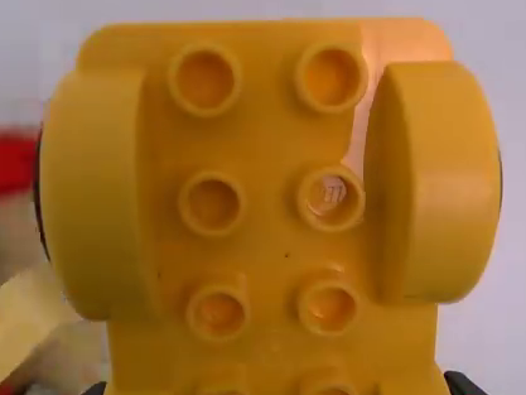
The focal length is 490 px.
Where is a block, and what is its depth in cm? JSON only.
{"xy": [269, 336], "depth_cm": 7.8}
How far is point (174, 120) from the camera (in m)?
0.069
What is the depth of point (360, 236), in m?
0.074
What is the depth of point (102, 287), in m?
0.067
